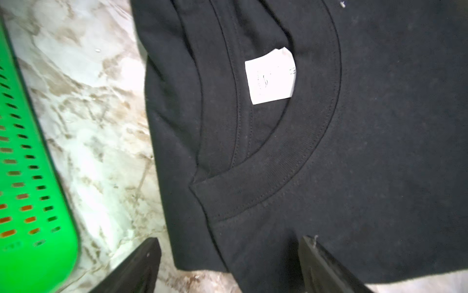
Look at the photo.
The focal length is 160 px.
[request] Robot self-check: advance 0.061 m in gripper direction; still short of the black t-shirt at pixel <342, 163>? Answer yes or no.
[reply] no
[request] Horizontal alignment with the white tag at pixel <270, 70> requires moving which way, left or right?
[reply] Should be right.
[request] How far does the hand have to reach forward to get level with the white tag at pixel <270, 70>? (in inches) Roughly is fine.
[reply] 3 in in the pointing direction.
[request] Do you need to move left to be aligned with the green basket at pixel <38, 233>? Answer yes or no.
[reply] yes
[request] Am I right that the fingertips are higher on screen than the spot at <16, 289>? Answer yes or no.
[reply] Yes.
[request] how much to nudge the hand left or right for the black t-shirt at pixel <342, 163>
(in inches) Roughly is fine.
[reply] 3 in right, more or less.
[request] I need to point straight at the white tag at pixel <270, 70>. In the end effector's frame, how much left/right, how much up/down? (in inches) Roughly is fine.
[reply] Go 1 in right and 3 in up.
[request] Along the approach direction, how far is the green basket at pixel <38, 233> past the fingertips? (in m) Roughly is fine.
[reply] 0.01 m along the approach axis.
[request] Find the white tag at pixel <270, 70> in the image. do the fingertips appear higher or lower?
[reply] In the image, the fingertips appear lower than the white tag at pixel <270, 70>.
